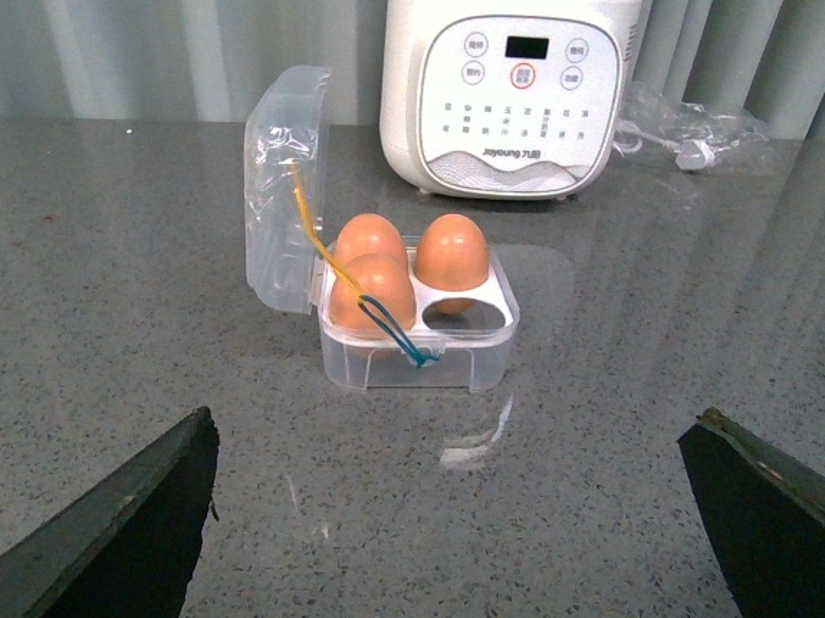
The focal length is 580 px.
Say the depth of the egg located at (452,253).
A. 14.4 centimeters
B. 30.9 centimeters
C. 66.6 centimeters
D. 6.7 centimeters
B. 30.9 centimeters
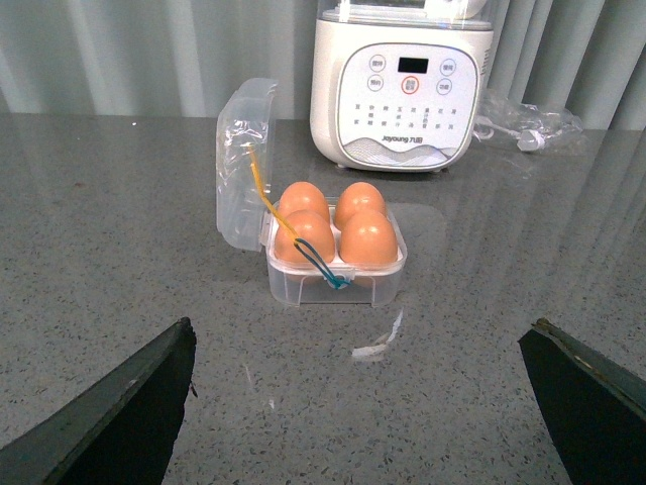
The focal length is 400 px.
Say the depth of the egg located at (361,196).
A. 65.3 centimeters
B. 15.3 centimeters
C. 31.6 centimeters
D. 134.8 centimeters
C. 31.6 centimeters
